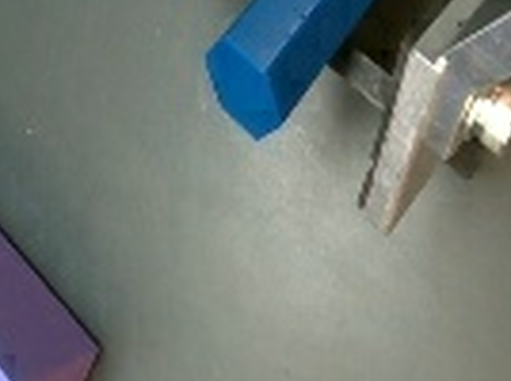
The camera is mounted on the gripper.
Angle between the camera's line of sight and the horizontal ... 72 deg
